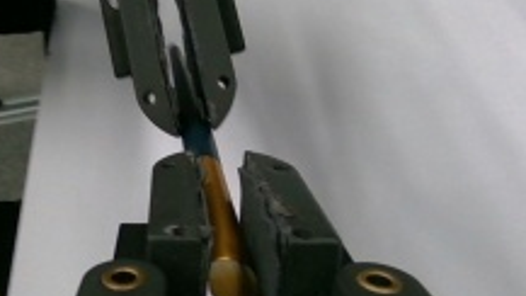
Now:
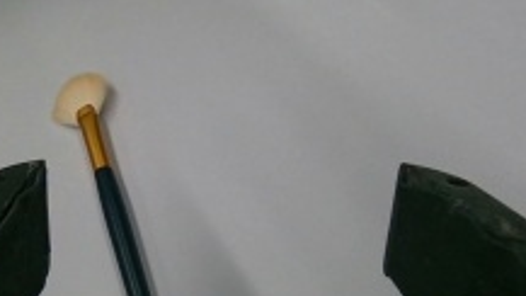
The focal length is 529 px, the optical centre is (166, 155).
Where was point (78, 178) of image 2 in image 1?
out of view
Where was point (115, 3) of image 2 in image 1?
[414, 207]
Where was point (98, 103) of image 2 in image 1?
out of view
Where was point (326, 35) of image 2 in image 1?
out of view
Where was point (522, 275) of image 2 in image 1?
on the gripper
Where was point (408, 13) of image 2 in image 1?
out of view
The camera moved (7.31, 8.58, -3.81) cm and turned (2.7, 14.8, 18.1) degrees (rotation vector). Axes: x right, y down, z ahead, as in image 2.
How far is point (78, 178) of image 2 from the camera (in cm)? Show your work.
Match in image 1: out of view, so can't triangulate
Estimated depth ~ 20.2 cm
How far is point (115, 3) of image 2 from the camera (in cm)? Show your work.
Match in image 1: (414, 207)
Lens distortion: small
With the camera's turn undone = (414, 207) rotated by (-2.7, -14.8, -18.1) degrees = (272, 174)
Shift in y = 174 - 3 = 171 px
Pixels from centre = 174 - 155 = 19 px
Depth = (focal length * move down - pixels from centre * move ahead) / shift = (529 * 8.58 - 19 * (-3.81)) / 171 = (4538.82 - (-72.39)) / 171 = 4611.21 / 171 = 27.0 cm
